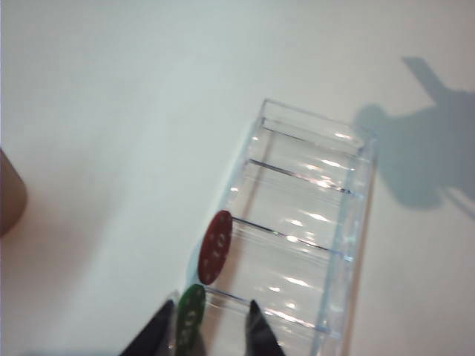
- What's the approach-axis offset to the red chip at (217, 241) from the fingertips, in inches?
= 2.6
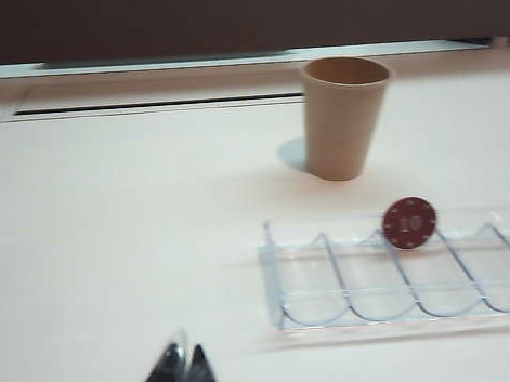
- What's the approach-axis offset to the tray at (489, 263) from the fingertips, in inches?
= 7.7
